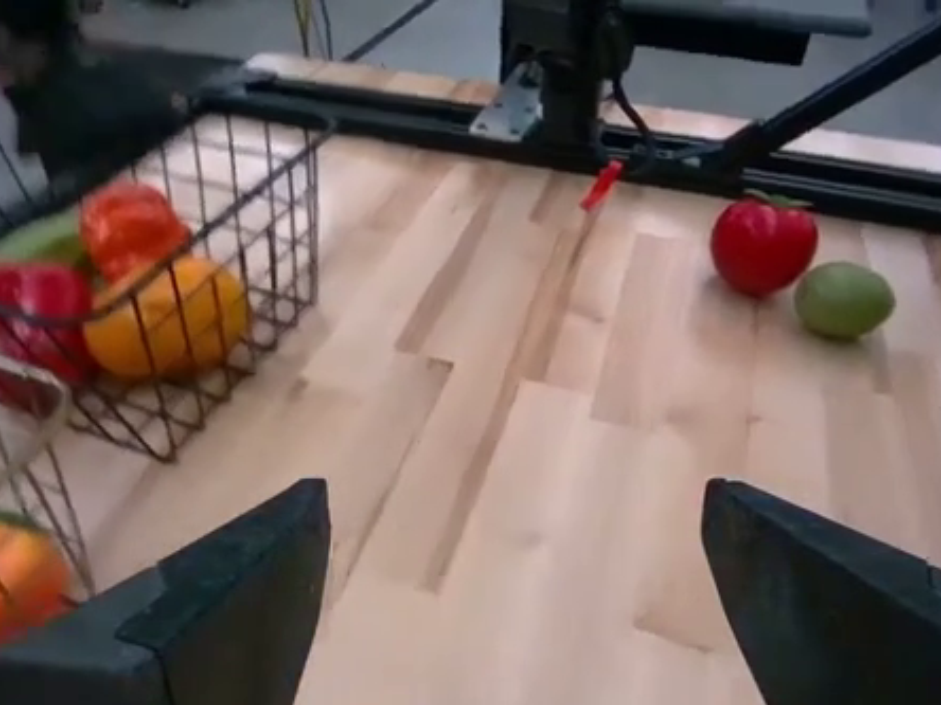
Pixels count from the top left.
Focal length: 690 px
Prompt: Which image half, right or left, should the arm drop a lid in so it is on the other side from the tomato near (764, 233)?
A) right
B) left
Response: B

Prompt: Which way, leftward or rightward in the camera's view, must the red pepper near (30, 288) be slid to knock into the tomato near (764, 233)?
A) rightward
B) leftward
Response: A

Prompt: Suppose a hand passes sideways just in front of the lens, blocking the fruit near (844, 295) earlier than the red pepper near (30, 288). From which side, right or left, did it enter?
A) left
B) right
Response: B

